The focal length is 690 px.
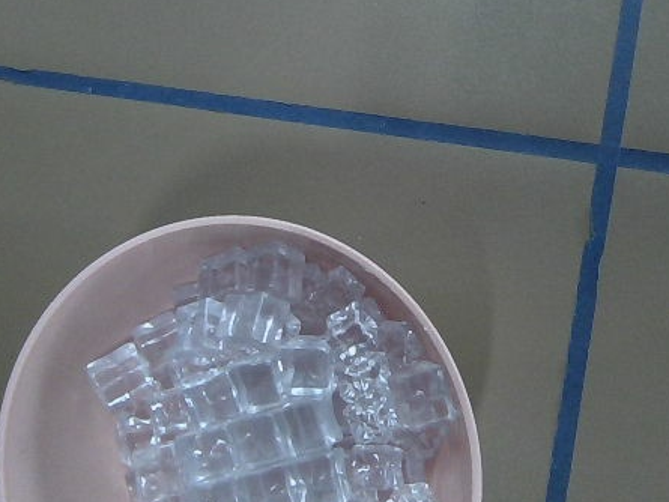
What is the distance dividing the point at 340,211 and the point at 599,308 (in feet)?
0.471

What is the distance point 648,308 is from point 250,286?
198 millimetres

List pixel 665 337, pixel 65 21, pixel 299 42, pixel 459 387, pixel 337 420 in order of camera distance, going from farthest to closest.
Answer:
pixel 65 21 → pixel 299 42 → pixel 665 337 → pixel 337 420 → pixel 459 387

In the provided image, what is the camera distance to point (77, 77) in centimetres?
40.9

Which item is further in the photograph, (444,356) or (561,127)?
(561,127)

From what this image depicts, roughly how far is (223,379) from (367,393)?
6.7 centimetres

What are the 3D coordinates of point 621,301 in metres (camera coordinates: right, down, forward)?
(0.145, 0.026, 0.346)

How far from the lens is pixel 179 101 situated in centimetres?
39.6

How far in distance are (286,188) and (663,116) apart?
0.201 metres

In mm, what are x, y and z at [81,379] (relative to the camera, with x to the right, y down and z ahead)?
(-119, 60, 342)

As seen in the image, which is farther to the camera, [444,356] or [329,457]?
[329,457]

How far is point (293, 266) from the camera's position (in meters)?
0.324

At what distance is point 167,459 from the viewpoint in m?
0.345

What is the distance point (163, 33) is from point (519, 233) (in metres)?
0.230

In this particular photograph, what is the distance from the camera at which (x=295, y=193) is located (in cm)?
38.2

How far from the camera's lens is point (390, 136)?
1.215ft

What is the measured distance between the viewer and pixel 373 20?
1.220 feet

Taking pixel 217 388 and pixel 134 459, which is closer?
pixel 217 388

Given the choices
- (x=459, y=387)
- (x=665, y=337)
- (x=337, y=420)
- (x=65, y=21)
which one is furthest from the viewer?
(x=65, y=21)

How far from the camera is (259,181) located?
1.267 ft

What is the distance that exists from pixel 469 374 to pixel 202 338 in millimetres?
137

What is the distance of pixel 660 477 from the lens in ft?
1.124

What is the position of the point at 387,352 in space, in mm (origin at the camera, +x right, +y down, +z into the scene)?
(24, 46, 316)
